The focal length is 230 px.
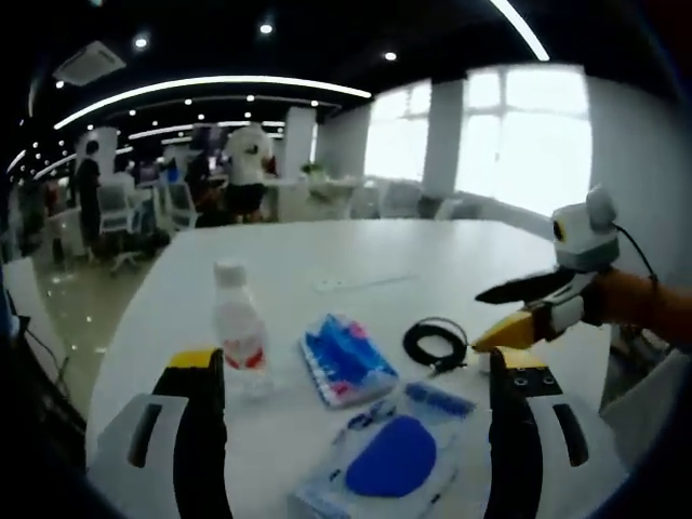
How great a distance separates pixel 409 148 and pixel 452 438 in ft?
12.42

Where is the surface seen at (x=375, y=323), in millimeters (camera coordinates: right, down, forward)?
(37, 125, 398)

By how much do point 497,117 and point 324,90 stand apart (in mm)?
3799

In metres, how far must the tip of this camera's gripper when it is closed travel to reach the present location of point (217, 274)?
0.13

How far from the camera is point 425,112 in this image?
2918mm

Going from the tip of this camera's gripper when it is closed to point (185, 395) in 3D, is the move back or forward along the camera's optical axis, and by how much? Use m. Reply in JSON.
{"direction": "back", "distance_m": 0.071}

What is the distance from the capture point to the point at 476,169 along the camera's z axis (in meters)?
2.38

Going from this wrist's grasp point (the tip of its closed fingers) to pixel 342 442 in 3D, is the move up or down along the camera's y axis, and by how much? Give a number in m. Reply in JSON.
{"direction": "down", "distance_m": 0.145}

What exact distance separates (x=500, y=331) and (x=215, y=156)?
3.31 meters

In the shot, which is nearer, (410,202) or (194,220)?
(194,220)

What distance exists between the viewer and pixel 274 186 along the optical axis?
2796mm

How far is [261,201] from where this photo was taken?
8.231ft

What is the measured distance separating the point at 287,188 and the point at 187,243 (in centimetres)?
237.7

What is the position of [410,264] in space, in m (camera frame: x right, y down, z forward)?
(0.165, 0.031, 0.675)

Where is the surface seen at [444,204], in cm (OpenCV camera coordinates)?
(58.6, -32.0, 140.1)

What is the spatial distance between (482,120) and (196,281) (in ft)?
10.05

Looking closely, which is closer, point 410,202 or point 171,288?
point 171,288

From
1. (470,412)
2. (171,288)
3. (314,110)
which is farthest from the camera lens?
(314,110)

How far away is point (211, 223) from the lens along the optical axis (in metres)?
1.95

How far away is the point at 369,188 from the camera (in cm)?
305.3

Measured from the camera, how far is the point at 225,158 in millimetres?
2113

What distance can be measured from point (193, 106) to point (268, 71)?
2.23 meters

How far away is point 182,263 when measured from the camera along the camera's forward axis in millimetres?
518

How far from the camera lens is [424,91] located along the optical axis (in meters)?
2.82

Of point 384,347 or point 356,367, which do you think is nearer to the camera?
point 356,367

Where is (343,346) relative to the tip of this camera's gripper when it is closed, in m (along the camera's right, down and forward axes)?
(-0.013, 0.072, 0.163)

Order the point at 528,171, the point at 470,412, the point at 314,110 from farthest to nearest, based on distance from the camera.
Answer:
the point at 314,110, the point at 528,171, the point at 470,412
